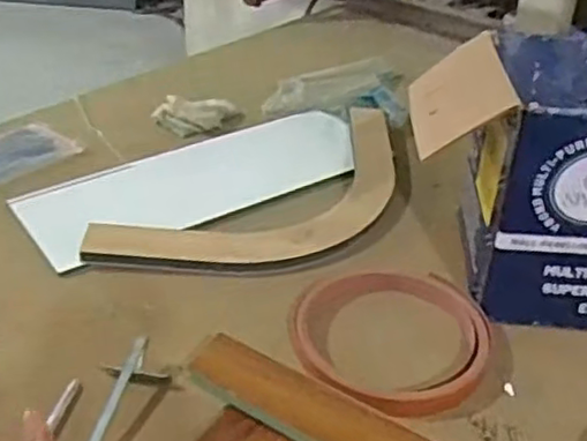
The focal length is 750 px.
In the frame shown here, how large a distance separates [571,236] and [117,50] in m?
1.720

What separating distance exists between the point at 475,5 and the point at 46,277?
3.488 ft

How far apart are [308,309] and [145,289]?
0.172 metres

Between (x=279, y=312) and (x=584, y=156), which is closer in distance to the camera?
(x=584, y=156)

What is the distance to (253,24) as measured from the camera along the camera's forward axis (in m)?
1.749

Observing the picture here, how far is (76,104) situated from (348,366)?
595mm

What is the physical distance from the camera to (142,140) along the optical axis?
102.3 centimetres

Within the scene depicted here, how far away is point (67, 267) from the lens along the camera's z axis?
2.577 ft

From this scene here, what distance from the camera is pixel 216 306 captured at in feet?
2.527

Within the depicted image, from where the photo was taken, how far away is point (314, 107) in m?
1.089

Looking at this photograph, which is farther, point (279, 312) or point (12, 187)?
point (12, 187)

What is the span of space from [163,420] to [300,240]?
0.271m

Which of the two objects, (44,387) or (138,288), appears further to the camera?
(138,288)

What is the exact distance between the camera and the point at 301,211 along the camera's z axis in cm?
89.1

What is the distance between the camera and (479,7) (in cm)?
148.5

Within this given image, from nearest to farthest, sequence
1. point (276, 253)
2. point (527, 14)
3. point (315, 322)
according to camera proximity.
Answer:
point (315, 322) → point (276, 253) → point (527, 14)

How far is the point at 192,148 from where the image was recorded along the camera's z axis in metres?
0.973

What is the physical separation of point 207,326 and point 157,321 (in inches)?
1.97

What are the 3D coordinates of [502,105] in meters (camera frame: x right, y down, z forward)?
(0.183, -0.101, 0.664)

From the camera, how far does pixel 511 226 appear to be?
709 millimetres

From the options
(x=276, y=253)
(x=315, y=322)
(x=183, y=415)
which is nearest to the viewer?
(x=183, y=415)

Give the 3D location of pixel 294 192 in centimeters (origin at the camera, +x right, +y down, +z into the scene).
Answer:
(0.1, -3.6, 94.2)

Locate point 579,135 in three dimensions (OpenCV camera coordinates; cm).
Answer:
(24.4, -7.2, 64.8)
